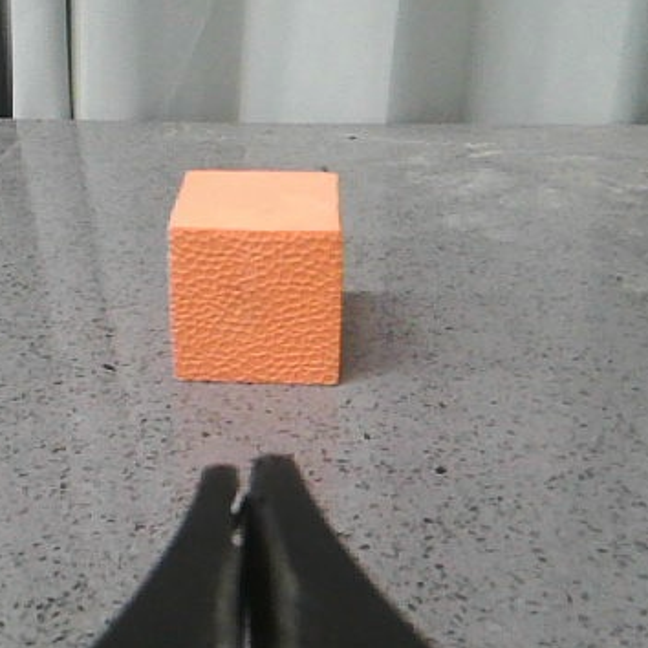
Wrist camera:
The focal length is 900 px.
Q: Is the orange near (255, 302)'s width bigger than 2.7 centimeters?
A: yes
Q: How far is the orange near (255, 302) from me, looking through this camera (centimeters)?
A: 31 centimeters
